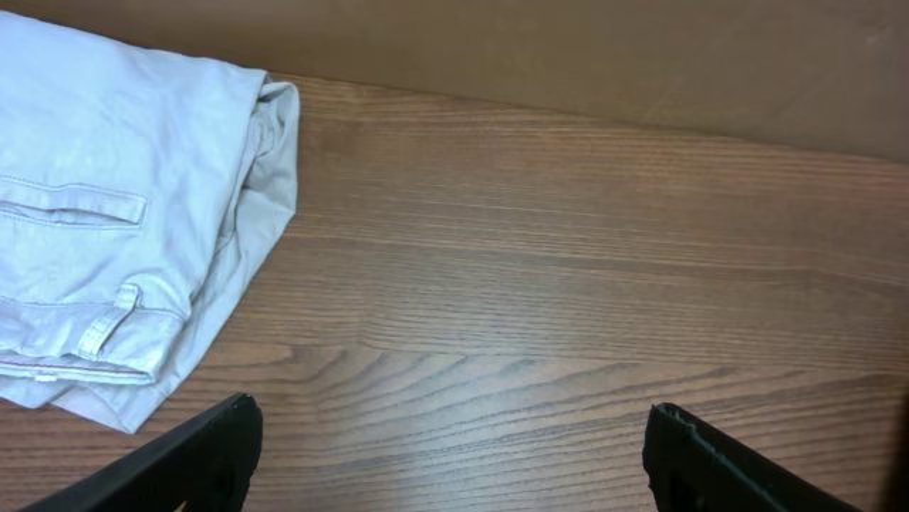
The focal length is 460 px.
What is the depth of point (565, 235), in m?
0.421
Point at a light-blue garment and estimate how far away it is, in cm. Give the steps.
Location: (149, 132)
Edge pixels: (149, 50), (149, 414)
Size in the image = 414 - 50 = 364 px
True size ~ 26.4 cm
Distance = focal length * true size / size in the image = 460 * 26.4 / 364 = 33.4 cm
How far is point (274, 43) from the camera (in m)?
0.393
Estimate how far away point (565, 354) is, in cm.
37.7
